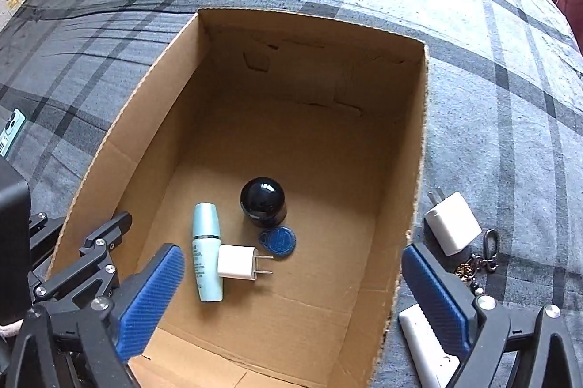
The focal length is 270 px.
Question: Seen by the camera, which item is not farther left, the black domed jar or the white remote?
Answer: the white remote

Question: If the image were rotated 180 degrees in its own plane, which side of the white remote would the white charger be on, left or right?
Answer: right

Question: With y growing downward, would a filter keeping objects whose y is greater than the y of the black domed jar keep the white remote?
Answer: yes

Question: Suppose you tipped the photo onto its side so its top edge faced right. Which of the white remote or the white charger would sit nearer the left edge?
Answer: the white remote

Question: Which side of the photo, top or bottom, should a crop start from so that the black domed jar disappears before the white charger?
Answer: top

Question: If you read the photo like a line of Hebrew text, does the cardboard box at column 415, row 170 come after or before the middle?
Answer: before

